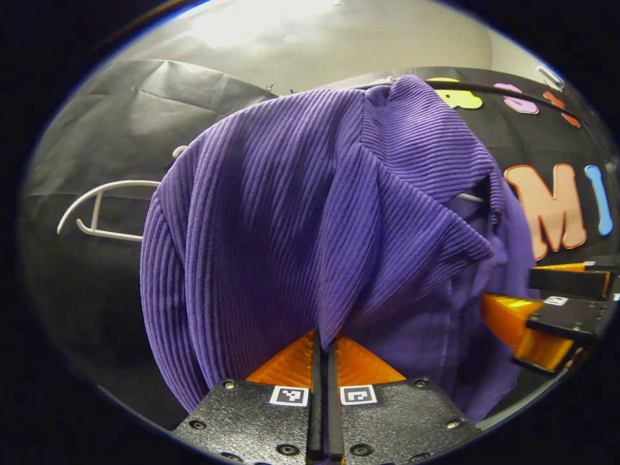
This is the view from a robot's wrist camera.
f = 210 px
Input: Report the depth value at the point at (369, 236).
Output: 10.4 centimetres
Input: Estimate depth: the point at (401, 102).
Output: 11.4 centimetres
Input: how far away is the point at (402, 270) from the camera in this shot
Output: 10.4 centimetres
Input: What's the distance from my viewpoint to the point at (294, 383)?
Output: 7.0 centimetres
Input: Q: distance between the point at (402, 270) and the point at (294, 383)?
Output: 8.7 centimetres
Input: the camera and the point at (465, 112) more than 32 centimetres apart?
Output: Yep
